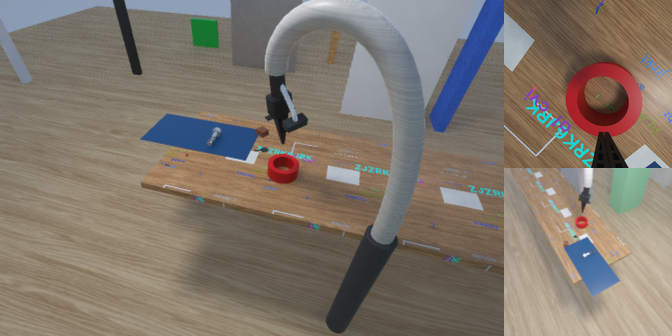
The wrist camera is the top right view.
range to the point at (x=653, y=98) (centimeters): 24.2
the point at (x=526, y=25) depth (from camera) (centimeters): 26.3
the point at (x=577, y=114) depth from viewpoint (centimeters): 22.4
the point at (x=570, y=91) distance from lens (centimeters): 21.9
